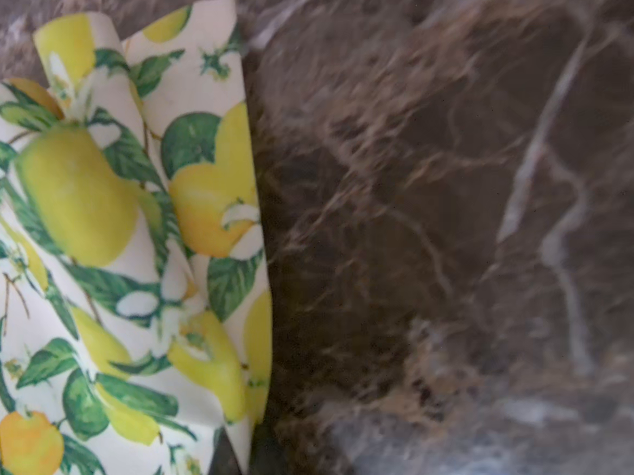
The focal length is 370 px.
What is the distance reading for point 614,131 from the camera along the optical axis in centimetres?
9.3

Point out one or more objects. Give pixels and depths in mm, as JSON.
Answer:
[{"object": "lemon skirt", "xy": [42, 339], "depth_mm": 103}]

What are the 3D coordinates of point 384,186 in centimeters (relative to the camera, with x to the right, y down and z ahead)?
(1.6, -1.3, 10.0)

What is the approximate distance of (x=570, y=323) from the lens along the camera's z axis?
3.84 inches

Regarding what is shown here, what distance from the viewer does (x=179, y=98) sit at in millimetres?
92

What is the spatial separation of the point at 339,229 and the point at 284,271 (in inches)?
0.76

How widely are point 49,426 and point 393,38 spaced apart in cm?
14.9

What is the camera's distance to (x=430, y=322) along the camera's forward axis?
0.334ft

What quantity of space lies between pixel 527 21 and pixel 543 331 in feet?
0.22

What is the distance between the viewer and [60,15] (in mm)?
110

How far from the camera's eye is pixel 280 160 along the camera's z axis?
0.10 metres

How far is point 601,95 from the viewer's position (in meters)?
0.09

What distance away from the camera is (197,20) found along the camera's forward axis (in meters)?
0.10

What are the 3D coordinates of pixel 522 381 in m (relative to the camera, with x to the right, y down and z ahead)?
(0.049, 0.033, 0.100)

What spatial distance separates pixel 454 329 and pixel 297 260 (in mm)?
43
